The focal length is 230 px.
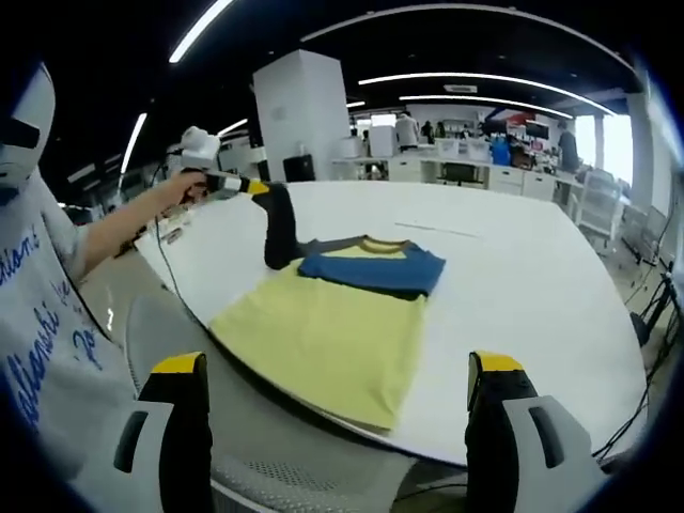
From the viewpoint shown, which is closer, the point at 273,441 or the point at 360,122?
the point at 273,441

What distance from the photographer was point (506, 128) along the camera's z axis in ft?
12.828

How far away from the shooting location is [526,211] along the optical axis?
0.676 metres

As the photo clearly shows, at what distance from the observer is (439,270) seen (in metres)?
0.442

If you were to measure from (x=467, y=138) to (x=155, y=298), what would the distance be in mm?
2794

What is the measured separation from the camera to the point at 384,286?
42.0 centimetres

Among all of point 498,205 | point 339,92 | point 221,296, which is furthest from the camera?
point 339,92

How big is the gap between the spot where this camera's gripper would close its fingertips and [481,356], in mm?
73

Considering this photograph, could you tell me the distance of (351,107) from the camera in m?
5.769

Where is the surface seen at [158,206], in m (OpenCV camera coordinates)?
(-0.310, -0.088, 0.294)

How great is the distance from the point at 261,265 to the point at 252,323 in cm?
22.4

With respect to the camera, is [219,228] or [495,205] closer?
[495,205]

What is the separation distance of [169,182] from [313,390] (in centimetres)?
40.5

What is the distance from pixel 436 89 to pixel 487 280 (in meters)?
6.937

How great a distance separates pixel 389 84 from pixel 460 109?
2214mm

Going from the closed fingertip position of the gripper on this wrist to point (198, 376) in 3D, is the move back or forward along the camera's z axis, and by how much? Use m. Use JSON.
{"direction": "back", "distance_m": 0.056}

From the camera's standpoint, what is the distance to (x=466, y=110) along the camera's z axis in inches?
189.97

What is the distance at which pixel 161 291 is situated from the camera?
0.531m

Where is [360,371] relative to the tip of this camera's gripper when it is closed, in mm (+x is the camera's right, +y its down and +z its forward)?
(19, 98, 149)

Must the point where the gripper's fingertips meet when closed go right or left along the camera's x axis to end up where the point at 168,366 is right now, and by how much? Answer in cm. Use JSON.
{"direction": "left", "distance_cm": 8.7}

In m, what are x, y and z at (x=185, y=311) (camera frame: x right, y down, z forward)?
(-0.364, 0.129, 0.442)

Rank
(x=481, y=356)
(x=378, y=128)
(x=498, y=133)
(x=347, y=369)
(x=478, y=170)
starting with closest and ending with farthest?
(x=481, y=356)
(x=347, y=369)
(x=378, y=128)
(x=478, y=170)
(x=498, y=133)

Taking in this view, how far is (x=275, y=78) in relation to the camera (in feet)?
8.118

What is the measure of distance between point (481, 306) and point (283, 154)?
3401mm

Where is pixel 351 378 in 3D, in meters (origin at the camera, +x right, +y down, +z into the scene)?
(0.017, 0.160, 0.268)

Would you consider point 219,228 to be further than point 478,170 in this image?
No

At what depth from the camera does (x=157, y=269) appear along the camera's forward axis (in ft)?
2.200
